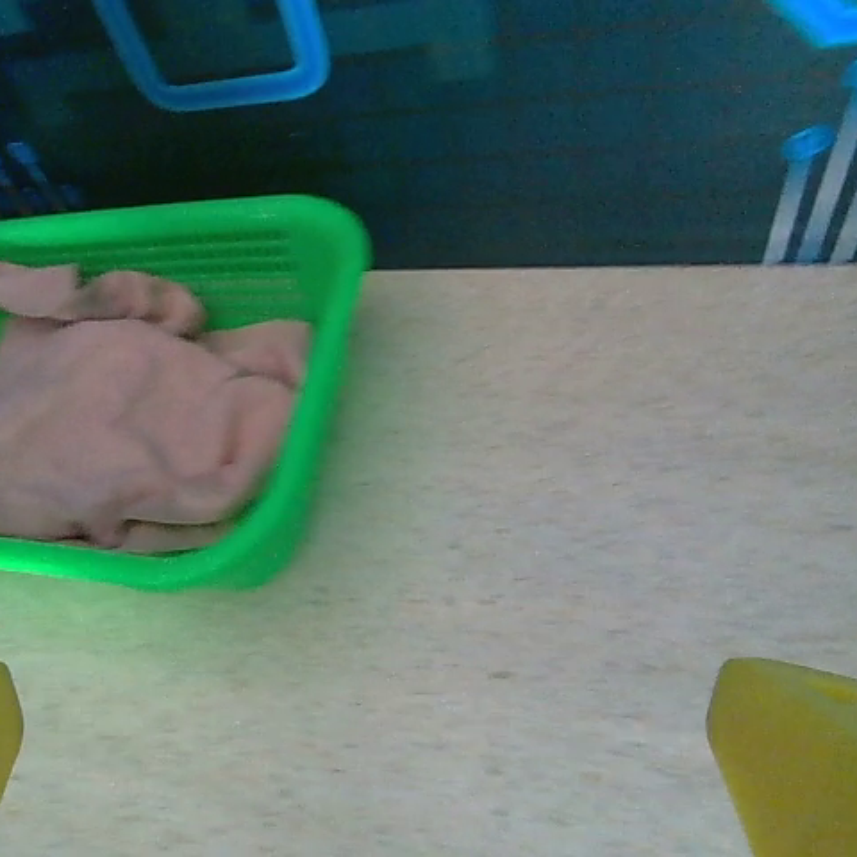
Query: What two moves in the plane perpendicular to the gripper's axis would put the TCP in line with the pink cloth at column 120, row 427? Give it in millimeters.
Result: Left 149 mm; down 119 mm.
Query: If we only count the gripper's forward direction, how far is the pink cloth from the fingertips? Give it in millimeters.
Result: 330 mm.
